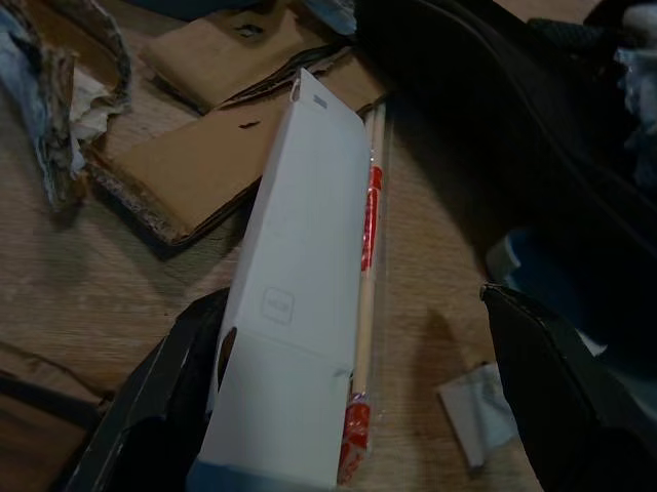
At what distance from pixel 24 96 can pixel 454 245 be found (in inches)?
5.19

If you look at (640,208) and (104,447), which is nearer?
(104,447)

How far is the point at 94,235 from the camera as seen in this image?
113 millimetres

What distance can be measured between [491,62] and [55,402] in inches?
6.22

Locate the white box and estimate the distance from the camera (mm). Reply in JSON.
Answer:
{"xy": [293, 309], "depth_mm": 86}

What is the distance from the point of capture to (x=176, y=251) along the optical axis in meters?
0.117

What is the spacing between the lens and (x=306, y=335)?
84mm

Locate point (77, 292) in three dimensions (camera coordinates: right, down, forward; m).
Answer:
(-0.061, 0.012, 0.103)

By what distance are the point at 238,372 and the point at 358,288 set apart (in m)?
0.043

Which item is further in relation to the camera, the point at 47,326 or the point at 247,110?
the point at 247,110

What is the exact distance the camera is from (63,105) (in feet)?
0.325

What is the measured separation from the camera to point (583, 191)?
0.407 ft

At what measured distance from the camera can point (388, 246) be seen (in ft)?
0.453

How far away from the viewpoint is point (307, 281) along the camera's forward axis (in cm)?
9.5

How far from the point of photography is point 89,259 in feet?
0.358

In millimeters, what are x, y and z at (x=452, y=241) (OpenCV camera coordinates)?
(44, -1, 146)

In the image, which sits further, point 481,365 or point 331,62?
point 331,62

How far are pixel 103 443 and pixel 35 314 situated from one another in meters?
0.052
